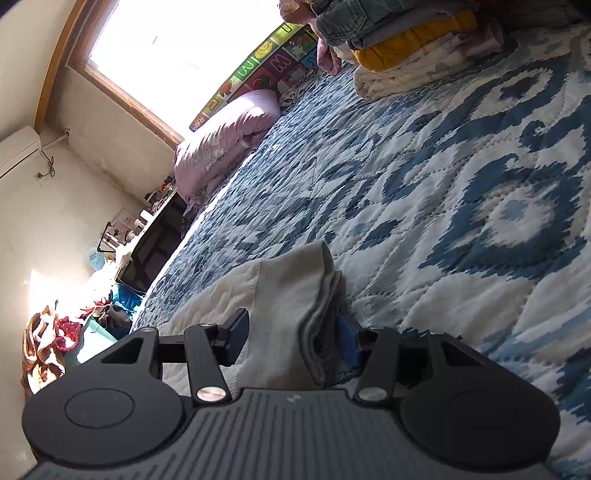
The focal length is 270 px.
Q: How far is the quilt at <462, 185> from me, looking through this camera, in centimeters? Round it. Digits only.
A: 14
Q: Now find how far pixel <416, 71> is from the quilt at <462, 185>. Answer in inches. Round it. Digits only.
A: 10
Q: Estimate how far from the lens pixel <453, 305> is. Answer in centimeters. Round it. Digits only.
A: 10
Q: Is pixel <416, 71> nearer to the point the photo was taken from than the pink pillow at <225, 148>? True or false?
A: true
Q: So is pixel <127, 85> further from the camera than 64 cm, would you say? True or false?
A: true
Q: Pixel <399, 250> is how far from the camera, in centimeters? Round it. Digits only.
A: 15
